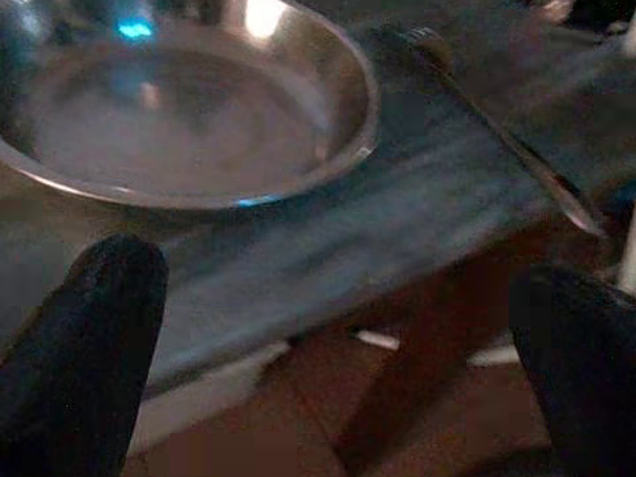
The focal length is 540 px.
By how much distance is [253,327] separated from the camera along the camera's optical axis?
0.529 ft

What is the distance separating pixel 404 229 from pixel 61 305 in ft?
0.478

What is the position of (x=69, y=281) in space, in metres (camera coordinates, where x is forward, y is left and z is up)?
(0.078, 0.037, -0.006)

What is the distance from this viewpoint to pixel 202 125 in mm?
220

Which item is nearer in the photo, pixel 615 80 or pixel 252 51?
pixel 252 51

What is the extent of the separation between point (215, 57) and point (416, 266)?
0.443ft

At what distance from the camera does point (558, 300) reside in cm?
8.6

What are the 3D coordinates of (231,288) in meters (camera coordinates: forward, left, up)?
(0.168, 0.027, -0.016)

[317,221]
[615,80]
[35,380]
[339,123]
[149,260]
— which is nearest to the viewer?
[35,380]

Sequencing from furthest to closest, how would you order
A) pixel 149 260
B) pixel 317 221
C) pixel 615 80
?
pixel 615 80 → pixel 317 221 → pixel 149 260

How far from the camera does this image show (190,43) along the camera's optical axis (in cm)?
24.5

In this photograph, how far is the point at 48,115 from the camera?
0.201 m

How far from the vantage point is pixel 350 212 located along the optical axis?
0.657ft

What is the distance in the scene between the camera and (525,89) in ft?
0.945

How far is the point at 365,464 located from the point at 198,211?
717 millimetres

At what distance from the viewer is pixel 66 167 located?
0.186m

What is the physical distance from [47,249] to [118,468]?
0.105 metres

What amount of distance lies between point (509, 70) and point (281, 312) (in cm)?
20.8

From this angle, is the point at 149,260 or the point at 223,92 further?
the point at 223,92

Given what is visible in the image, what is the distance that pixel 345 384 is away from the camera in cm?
93.3

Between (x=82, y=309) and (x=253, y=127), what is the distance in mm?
164

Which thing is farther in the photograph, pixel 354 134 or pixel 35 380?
pixel 354 134

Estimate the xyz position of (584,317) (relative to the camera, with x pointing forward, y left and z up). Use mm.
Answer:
(79, -39, -11)
